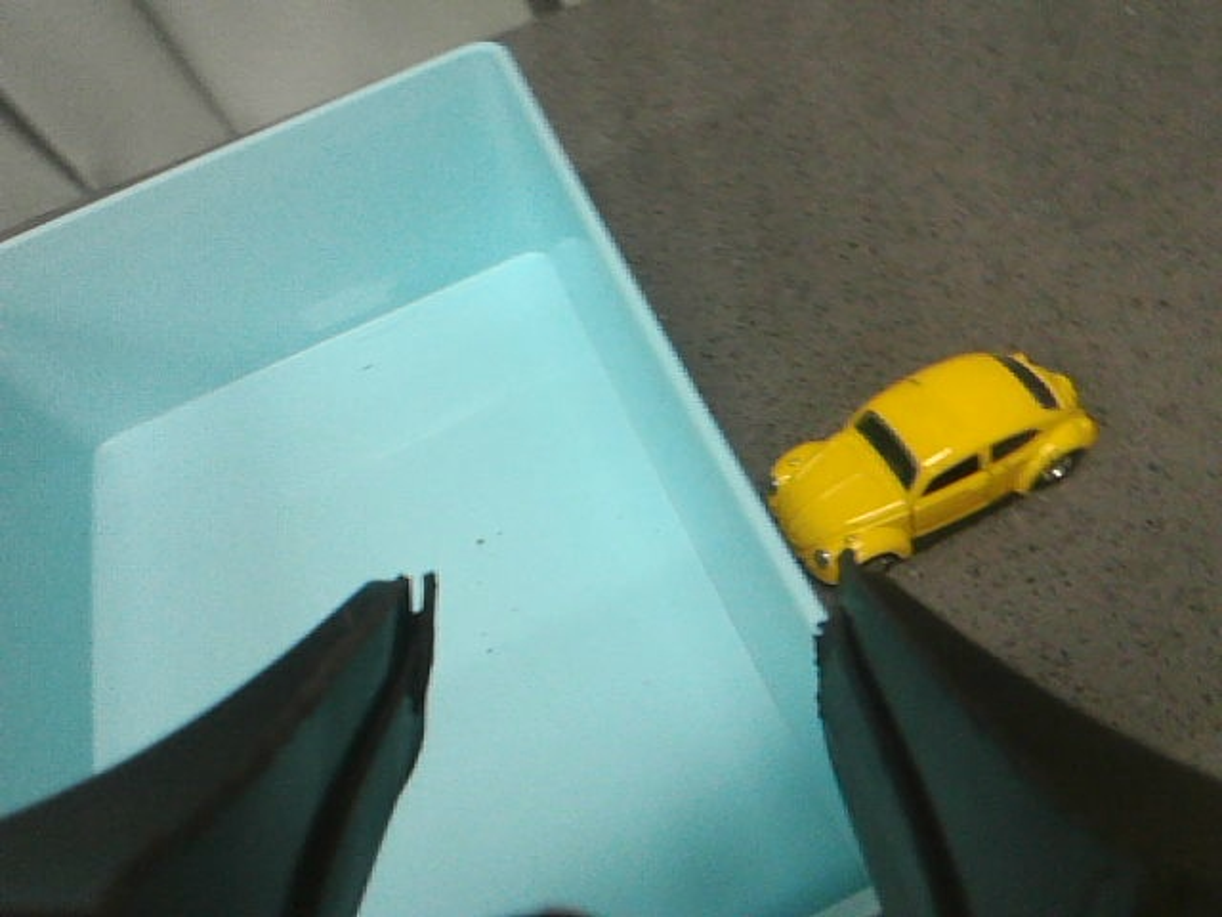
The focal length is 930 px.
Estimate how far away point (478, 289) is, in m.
0.423
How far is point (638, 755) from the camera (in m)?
0.286
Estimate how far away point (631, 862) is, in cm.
27.0
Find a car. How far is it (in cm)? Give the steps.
Position in the image: (982, 428)
Edges: (893, 384), (959, 518)
Span in the image = sqrt((959 - 893)^2 + (518 - 384)^2) = 149 px
Physical span ≈ 4.7 cm
Distance = focal length * physical span / span in the image = 930 * 4.7 / 149 = 29.3 cm
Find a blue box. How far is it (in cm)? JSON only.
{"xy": [354, 348], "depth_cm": 41.9}
